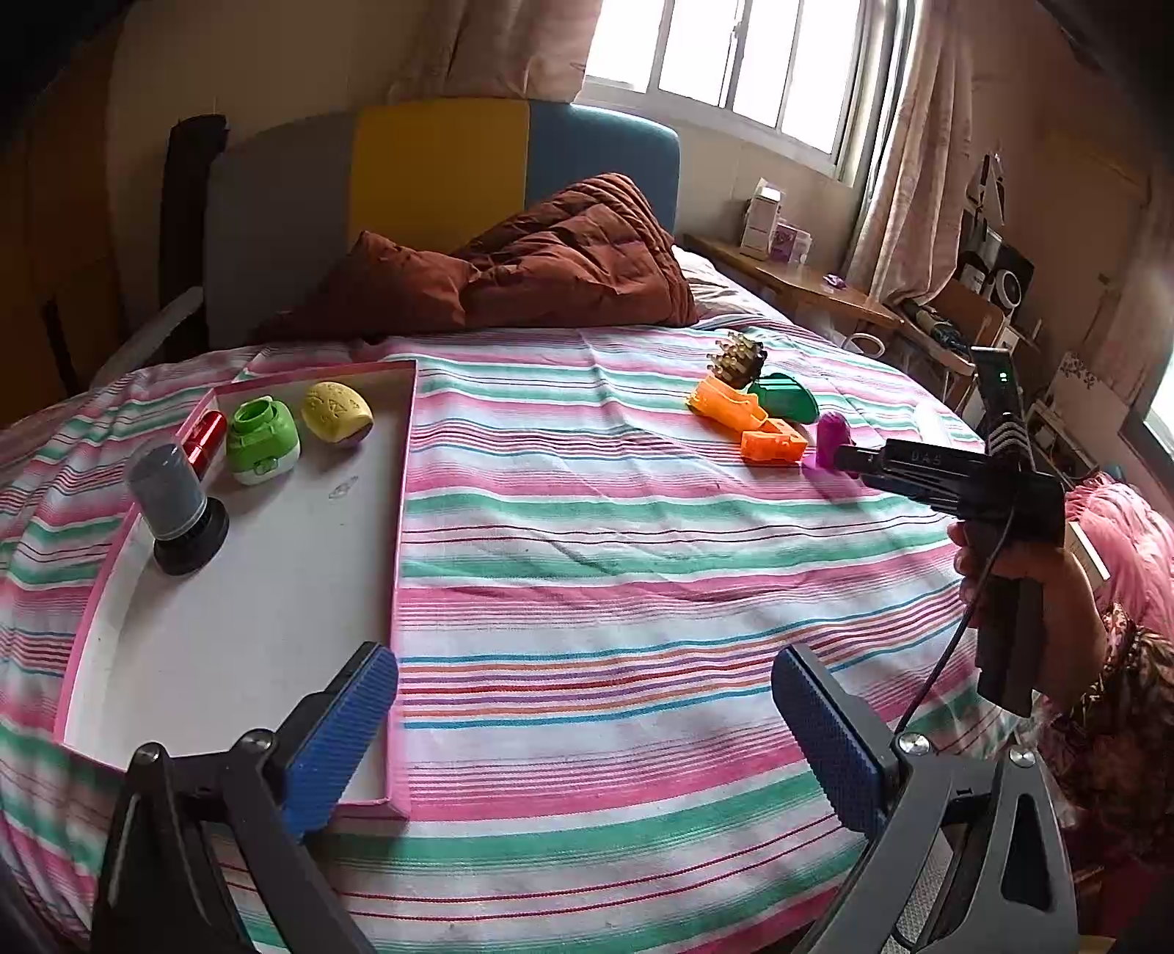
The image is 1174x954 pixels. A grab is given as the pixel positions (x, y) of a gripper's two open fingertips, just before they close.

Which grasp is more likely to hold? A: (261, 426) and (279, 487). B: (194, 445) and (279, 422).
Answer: A

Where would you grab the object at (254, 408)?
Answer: [[216, 476], [313, 435]]

